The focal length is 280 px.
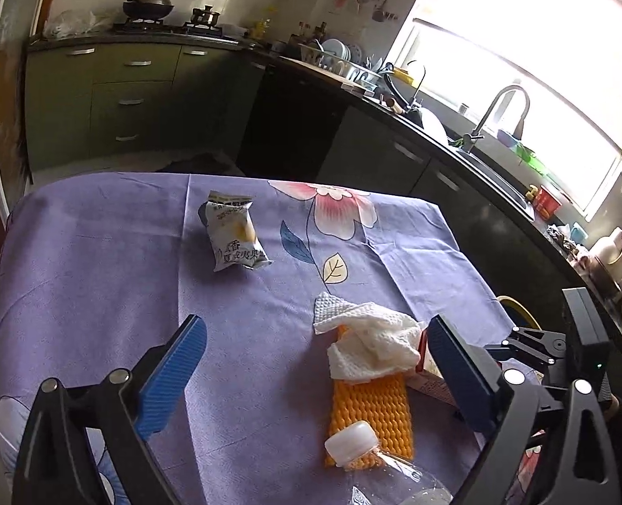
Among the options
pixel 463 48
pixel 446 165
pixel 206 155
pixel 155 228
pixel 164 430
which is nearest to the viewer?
pixel 164 430

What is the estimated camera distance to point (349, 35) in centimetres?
139.3

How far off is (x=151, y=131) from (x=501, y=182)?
6.001 ft

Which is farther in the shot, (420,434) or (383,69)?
(383,69)

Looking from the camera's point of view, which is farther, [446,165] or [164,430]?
[446,165]

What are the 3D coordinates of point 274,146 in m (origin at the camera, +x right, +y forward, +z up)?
(-0.186, 1.353, 0.535)

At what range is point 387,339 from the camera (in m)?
0.21

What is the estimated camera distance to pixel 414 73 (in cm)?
129.3

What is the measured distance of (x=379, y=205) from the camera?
1.395 feet

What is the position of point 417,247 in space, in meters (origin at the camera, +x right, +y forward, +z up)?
(0.167, 0.420, 0.006)

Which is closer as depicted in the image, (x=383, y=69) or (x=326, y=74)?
(x=326, y=74)

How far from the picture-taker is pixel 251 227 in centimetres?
25.3

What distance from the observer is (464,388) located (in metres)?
0.08

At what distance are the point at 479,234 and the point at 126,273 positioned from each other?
3.007 ft

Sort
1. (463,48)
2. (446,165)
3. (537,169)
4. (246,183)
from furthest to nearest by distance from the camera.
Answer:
1. (463,48)
2. (537,169)
3. (446,165)
4. (246,183)

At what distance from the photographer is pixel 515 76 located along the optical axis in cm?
94.4

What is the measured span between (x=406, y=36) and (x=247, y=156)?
4.013 feet

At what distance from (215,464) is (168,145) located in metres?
1.75

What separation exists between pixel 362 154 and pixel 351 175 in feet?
0.33

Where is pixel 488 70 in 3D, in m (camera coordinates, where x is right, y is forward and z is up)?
(0.939, 1.034, 0.955)

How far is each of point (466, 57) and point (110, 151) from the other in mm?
2049

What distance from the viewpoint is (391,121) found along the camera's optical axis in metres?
0.90

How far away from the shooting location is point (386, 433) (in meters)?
0.17
